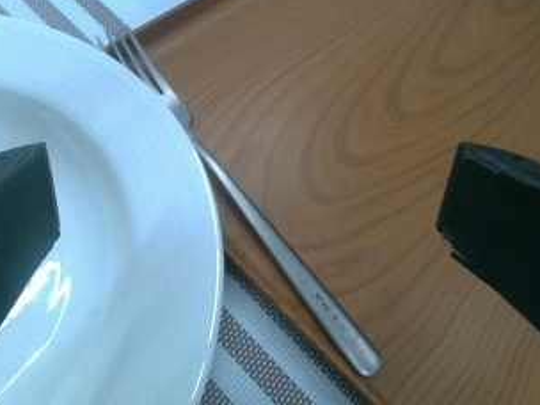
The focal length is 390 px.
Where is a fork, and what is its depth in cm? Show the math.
Location: (125, 48)
Endpoints: (117, 39), (377, 372)
Apparent span = sqrt((377 - 117)^2 + (372 - 39)^2) = 422 px
Actual span ≈ 19.1 cm
Depth = focal length * actual span / apparent span = 390 * 19.1 / 422 = 17.7 cm
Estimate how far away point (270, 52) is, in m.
0.216
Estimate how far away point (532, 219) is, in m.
0.067
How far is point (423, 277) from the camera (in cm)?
17.3
